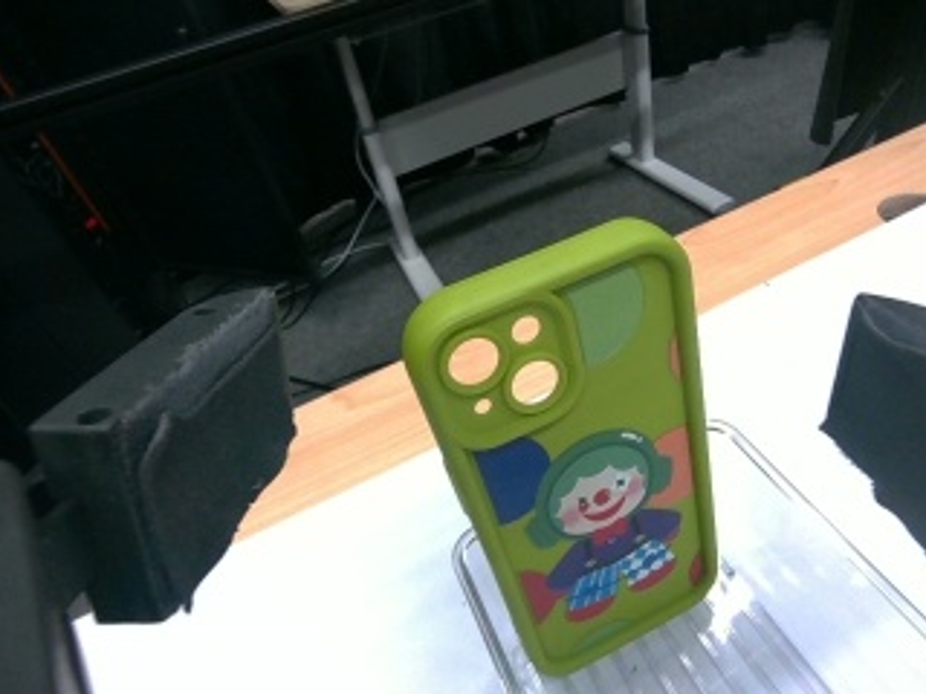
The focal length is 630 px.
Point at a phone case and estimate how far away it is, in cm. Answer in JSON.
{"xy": [568, 435], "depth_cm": 17.4}
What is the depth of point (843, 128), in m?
1.518
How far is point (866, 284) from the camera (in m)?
0.355
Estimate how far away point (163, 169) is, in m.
1.504
